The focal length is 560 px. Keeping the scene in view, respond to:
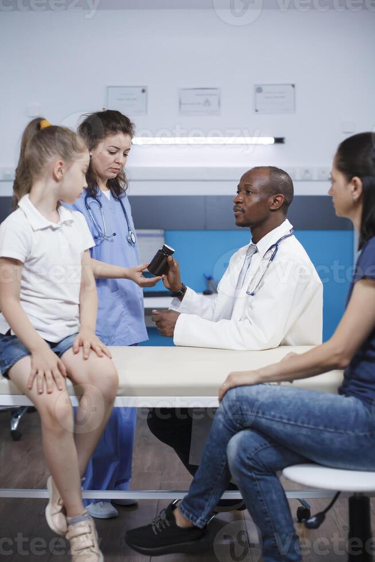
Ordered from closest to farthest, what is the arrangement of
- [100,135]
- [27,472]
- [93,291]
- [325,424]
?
[325,424], [93,291], [100,135], [27,472]

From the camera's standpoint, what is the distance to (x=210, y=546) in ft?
5.52

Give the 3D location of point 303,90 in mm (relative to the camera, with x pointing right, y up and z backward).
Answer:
(794, 1299, -3803)

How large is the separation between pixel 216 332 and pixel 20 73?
296 cm

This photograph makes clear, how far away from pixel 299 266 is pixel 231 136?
2.36m

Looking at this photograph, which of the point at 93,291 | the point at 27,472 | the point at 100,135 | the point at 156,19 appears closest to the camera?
the point at 93,291

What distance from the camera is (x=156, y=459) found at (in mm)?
2619

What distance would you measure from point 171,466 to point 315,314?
3.92ft

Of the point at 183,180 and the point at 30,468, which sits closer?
the point at 30,468

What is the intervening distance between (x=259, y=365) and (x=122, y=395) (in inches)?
13.7

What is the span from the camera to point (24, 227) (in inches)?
54.9

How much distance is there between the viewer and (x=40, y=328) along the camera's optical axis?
56.7 inches

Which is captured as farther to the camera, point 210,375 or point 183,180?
point 183,180

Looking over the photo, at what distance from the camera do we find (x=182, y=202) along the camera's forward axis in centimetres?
384

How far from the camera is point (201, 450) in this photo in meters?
1.80

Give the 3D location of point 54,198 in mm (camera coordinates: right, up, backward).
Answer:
(-359, 222, -1499)

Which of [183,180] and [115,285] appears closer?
[115,285]

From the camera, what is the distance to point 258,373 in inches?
49.3

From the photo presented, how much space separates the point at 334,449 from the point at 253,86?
10.3 feet

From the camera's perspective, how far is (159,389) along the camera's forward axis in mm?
1324

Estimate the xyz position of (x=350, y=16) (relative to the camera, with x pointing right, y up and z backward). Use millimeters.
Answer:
(1106, 1801, -3785)

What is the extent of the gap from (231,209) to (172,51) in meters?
1.15

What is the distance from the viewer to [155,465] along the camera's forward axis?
2.52m
